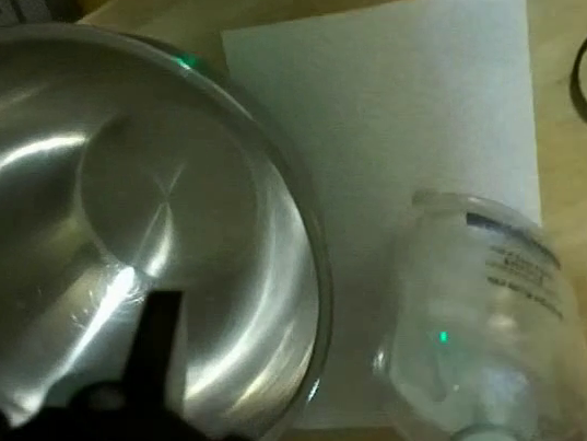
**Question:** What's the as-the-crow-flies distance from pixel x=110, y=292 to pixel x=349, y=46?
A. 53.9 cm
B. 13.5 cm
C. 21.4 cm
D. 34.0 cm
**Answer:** C

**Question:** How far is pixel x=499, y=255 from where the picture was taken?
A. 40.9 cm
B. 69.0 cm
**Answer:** A

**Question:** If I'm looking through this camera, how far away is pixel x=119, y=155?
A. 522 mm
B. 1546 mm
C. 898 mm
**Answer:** A

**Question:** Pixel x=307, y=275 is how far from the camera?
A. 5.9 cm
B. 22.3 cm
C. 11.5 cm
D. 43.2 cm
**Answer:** D

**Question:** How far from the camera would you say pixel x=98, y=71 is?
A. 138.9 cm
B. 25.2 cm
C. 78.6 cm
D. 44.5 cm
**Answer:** D

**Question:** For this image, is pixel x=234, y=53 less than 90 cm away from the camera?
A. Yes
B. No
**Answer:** A

